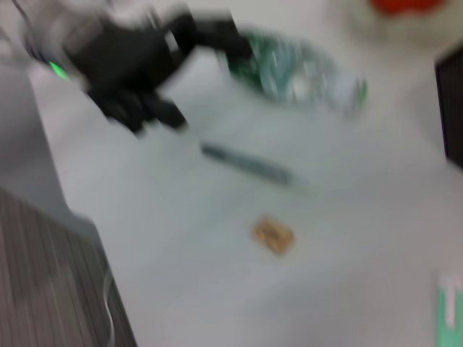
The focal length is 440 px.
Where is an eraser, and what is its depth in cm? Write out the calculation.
Pixel: (273, 236)
Endpoints: (265, 246), (281, 223)
Span in the image = √((281 - 265)² + (246 - 223)²) = 28 px
Real span ≈ 2.3 cm
Depth = focal length × real span / span in the image = 440 × 2.3 / 28 = 36.1 cm
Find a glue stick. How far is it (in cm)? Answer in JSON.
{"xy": [246, 165], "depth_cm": 41.5}
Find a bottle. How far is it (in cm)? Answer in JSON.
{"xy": [296, 73], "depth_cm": 38.9}
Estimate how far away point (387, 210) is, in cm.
33.7
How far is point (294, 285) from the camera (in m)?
0.333
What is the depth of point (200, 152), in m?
0.456
